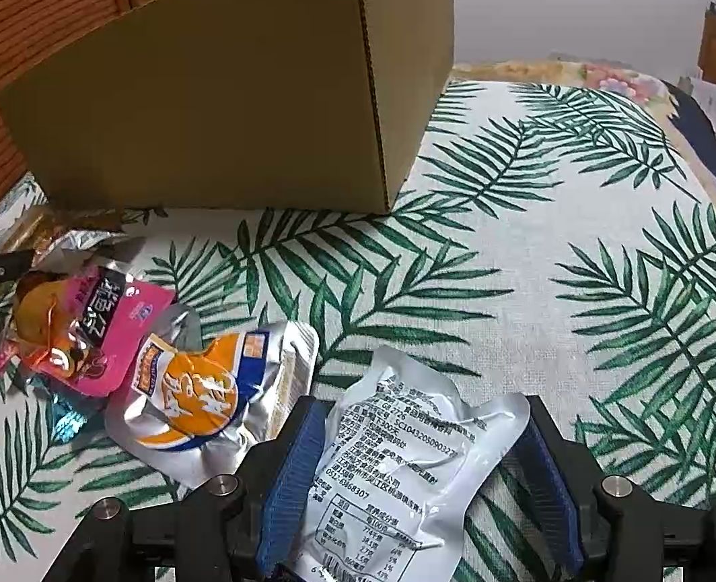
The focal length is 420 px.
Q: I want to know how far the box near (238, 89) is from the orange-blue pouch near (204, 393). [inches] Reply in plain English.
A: Straight line: 5 inches.
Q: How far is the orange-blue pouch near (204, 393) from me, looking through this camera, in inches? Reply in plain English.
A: Roughly 5 inches.
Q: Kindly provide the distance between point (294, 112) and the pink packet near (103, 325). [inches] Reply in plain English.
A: ~5 inches
